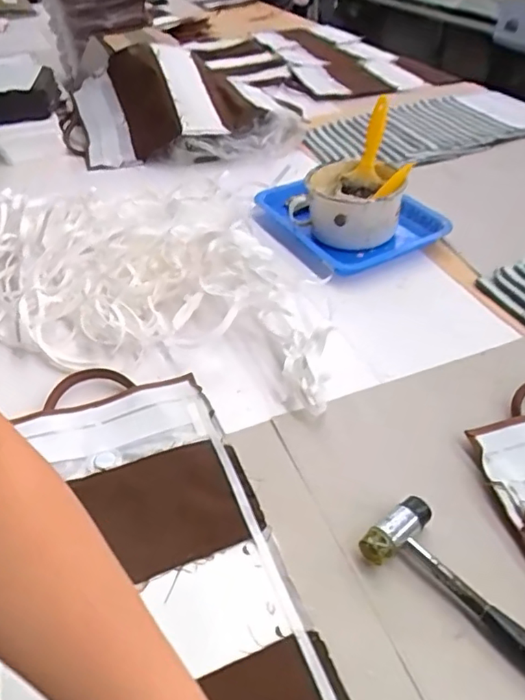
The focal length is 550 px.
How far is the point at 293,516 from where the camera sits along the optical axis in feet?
1.672

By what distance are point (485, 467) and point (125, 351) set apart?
439 mm

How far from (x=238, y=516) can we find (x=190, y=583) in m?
0.073

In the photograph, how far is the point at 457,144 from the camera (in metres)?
1.081

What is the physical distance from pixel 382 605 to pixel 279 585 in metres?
0.085

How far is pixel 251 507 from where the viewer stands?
0.514m

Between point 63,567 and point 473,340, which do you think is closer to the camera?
point 63,567

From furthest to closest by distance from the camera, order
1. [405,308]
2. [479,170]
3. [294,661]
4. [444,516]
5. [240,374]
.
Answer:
[479,170], [405,308], [240,374], [444,516], [294,661]

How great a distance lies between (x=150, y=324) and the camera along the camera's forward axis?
704 millimetres

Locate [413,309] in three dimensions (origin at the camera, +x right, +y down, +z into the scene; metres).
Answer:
(0.205, -0.055, 0.744)

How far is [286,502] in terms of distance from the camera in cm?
52.2

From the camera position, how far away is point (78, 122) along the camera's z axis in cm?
126.3

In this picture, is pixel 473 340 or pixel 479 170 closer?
pixel 473 340

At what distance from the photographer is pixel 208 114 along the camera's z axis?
1158 mm

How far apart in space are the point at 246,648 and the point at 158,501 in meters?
0.158

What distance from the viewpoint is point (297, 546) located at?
48.7 centimetres

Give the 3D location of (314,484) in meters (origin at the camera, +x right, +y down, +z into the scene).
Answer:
(0.051, 0.132, 0.537)

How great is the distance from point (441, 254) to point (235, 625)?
23.82 inches

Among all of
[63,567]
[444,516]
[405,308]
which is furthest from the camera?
[405,308]

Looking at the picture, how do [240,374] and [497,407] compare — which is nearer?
[497,407]

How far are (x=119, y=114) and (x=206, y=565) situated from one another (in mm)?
1067

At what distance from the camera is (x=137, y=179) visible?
1125mm

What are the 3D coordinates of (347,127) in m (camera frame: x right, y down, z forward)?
(0.191, -0.502, 1.237)
